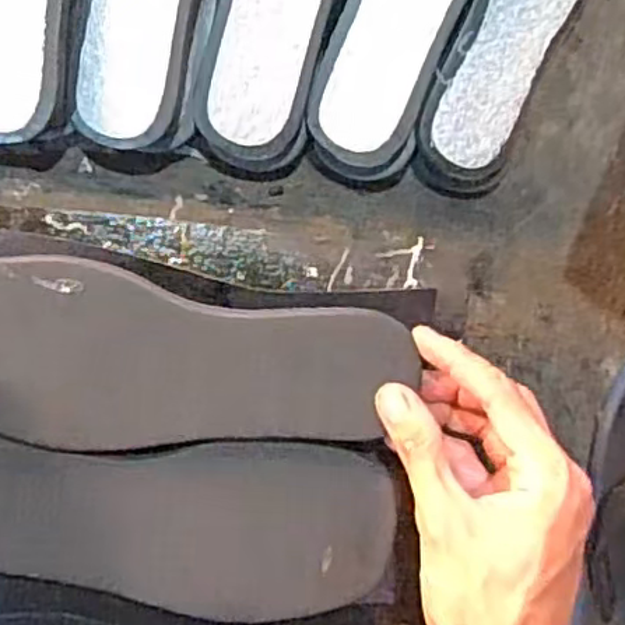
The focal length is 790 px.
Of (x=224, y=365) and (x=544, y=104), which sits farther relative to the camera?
(x=544, y=104)

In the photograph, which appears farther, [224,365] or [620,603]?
[620,603]

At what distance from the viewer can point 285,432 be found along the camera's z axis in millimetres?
418

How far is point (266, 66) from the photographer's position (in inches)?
16.95

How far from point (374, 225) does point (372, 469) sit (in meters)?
0.151

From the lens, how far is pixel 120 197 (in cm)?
44.6

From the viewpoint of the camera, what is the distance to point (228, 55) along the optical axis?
426 millimetres

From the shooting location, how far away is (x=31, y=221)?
405 millimetres

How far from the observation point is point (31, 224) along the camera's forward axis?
15.90 inches

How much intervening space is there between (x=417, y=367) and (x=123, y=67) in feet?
0.738

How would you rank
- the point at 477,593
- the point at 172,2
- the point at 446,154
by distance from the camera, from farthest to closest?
the point at 446,154
the point at 172,2
the point at 477,593

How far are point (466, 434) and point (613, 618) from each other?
18.0 centimetres

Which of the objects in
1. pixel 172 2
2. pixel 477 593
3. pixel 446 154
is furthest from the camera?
pixel 446 154

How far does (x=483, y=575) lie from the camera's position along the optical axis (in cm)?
34.7

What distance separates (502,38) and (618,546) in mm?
307

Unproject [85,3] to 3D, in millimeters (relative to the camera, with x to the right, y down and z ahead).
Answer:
(-124, -169, 411)

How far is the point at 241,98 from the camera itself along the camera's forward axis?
434 millimetres

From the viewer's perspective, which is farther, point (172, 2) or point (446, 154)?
point (446, 154)

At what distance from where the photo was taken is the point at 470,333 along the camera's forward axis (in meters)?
0.498

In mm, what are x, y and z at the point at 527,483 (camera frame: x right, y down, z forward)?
(95, 74, 363)

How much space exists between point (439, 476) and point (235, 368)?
0.115m

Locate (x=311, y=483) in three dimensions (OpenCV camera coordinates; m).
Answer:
(-0.001, 0.087, 0.422)

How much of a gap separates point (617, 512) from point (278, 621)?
0.212 metres
